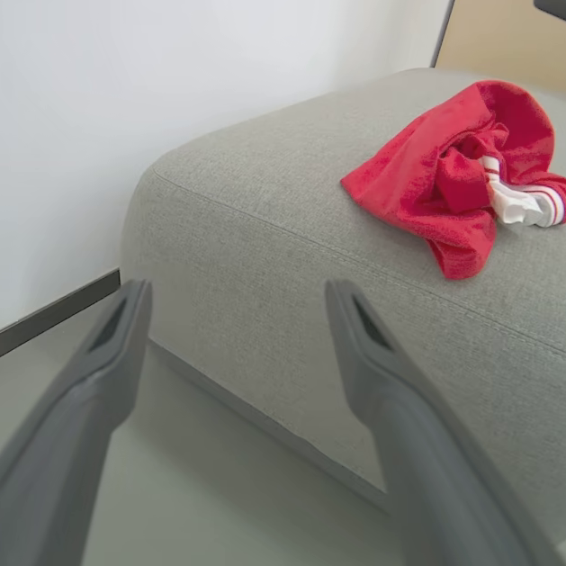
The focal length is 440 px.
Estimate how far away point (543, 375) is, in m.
0.333
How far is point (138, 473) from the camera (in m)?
0.571
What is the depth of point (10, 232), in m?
0.637
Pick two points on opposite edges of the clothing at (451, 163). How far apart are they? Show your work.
Actual size ≈ 12.8 cm
Endpoints: (423, 114), (495, 236)
Apparent size = sqrt((495 - 423)^2 + (236 - 114)^2) = 142 px
